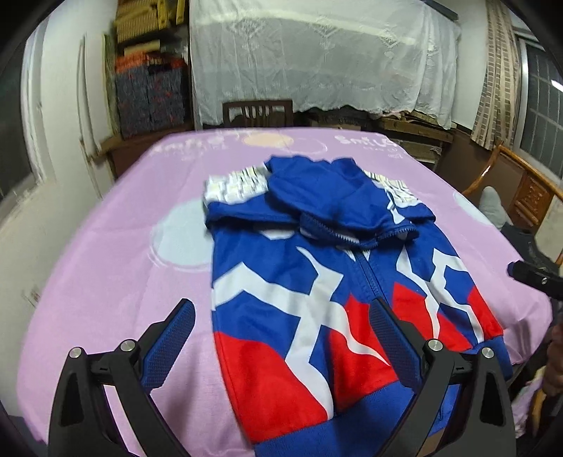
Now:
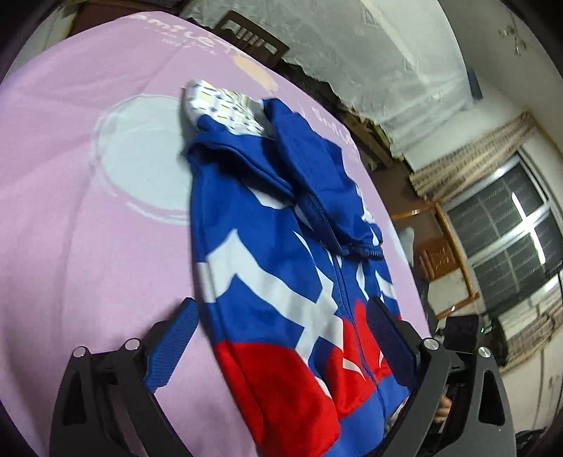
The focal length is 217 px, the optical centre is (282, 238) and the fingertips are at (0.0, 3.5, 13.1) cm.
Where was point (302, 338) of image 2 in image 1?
[300, 327]
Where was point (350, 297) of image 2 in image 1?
[384, 283]
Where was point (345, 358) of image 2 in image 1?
[359, 343]
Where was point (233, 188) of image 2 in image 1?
[241, 236]
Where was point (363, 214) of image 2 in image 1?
[391, 202]
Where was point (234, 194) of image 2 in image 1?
[242, 240]
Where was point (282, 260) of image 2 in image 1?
[284, 270]
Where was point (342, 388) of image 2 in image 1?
[351, 372]
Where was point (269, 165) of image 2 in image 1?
[270, 209]
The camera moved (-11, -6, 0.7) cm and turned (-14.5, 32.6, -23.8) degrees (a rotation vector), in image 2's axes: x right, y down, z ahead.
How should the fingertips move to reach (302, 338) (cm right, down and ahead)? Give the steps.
In image 1: (300, 327)
Lens distortion: small
Corrected for the turn = (300, 327) rotated by (14.5, -32.6, 23.8) degrees = (142, 249)
Shift in x = 142 − 302 = -160 px
Pixels from centre = 142 − 282 = -140 px
Depth = (focal length × move right − pixels from centre × move ahead) / shift = (217 × (-11) − (-140) × 0.7) / (-160) = (-2387 − (-98)) / (-160) = -2289 / (-160) = 14.3 cm
Right of the camera ≈ 1.4 cm
Down from the camera ≈ 7.1 cm
From the fingertips = (right, down, depth) − fingertips = (1.4, 7.1, 14.3) − (0.0, 3.5, 13.1) = (1.4, 3.6, 1.2) cm
Would the fingertips close on that exact spot? no
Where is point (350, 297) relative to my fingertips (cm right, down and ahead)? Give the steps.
In image 1: (384, 283)
Lens distortion: small
Corrected for the turn = (384, 283) rotated by (14.5, -32.6, 23.8) degrees = (243, 235)
Shift in x = 243 − 350 = -107 px
Pixels from centre = 243 − 282 = -39 px
Depth = (focal length × move right − pixels from centre × move ahead) / shift = (217 × (-11) − (-39) × 0.7) / (-107) = (-2387 − (-27.3)) / (-107) = -2359.7 / (-107) = 22.1 cm
Right of the camera ≈ 7.4 cm
Down from the camera ≈ 6.3 cm
From the fingertips = (right, down, depth) − fingertips = (7.4, 6.3, 22.1) − (0.0, 3.5, 13.1) = (7.4, 2.8, 9.0) cm
Would the fingertips close on that exact spot? no
